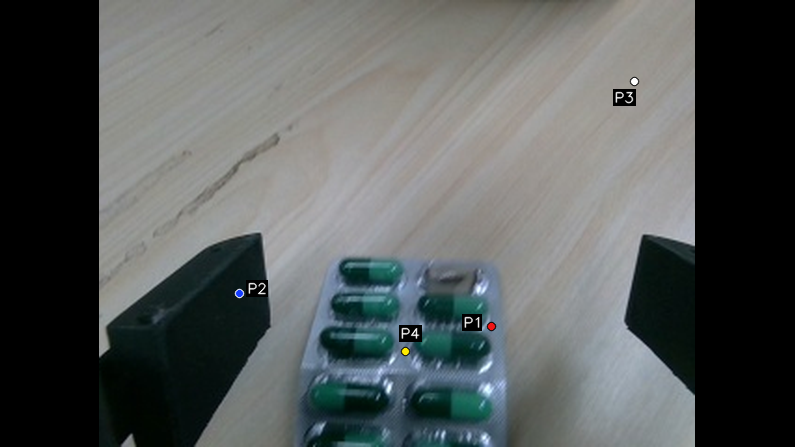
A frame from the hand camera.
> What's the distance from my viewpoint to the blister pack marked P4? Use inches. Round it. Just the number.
5
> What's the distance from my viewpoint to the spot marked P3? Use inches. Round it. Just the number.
7
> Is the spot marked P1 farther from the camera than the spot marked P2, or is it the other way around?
spot marked P1
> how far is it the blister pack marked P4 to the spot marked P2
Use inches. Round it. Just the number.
2
